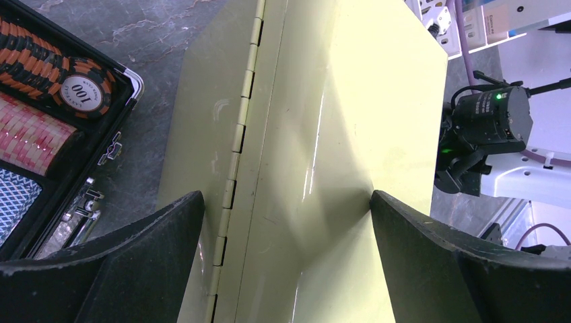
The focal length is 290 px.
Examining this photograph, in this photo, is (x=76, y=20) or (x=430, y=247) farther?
(x=76, y=20)

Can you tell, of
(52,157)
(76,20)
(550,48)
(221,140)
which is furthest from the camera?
(550,48)

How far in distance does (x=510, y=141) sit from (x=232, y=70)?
30.1cm

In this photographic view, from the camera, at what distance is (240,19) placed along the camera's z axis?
0.153 metres

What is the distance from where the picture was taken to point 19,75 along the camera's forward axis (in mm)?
189

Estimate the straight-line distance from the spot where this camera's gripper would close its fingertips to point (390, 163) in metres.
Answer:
0.059

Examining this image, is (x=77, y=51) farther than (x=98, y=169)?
No

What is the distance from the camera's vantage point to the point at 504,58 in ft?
2.207

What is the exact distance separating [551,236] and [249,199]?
3.255ft

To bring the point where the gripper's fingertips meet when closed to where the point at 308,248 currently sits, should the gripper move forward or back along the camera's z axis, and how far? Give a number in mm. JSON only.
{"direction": "back", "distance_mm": 29}

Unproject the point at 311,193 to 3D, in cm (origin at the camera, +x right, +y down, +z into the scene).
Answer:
(0.9, 1.3, 12.0)

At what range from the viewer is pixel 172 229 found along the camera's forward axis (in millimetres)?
109

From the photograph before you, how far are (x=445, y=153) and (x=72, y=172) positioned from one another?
38.9 cm

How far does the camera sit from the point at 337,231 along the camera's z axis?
0.131m

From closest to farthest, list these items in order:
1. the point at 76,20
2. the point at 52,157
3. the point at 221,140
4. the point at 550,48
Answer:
the point at 221,140 → the point at 52,157 → the point at 76,20 → the point at 550,48

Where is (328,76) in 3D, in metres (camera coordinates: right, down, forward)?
(0.016, -0.036, 0.123)

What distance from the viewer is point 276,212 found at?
0.116 meters

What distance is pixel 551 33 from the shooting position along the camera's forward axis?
0.607m

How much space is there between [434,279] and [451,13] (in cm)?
41.9

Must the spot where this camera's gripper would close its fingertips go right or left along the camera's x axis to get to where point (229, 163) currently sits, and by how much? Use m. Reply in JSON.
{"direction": "left", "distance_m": 0.026}

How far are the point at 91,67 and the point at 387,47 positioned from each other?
0.669 ft

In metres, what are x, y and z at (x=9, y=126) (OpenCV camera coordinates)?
(-0.175, -0.022, 0.181)

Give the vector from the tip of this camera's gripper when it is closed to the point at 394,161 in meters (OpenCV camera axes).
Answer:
(0.059, -0.019, 0.010)

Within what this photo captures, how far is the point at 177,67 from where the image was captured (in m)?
0.278

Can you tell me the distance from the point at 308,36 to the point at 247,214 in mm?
78

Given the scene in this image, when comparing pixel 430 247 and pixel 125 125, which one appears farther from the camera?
pixel 125 125

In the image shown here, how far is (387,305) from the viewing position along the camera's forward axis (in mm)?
162
